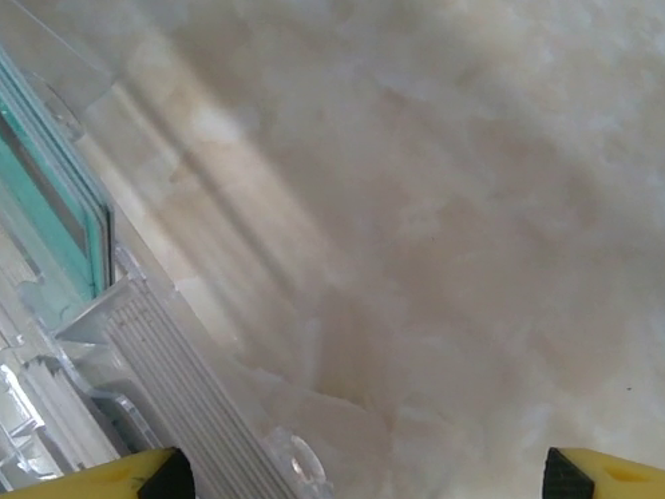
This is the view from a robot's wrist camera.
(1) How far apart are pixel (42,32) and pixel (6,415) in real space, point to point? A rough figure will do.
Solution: ~0.15 m
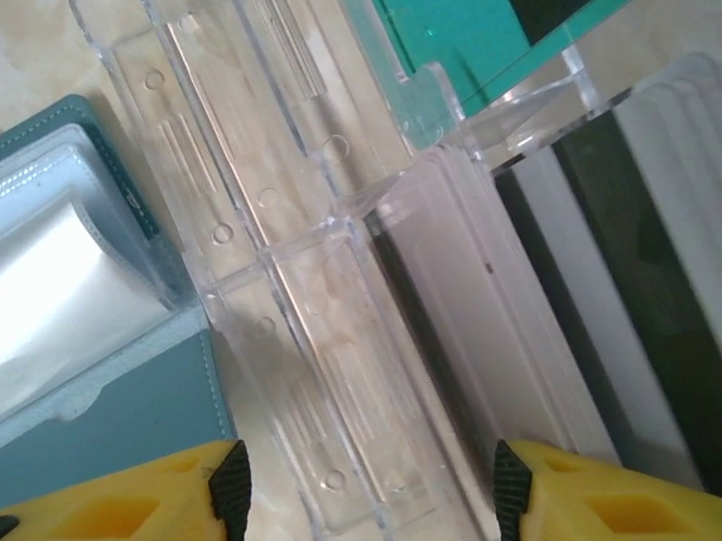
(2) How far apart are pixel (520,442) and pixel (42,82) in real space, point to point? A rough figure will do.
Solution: ~0.20 m
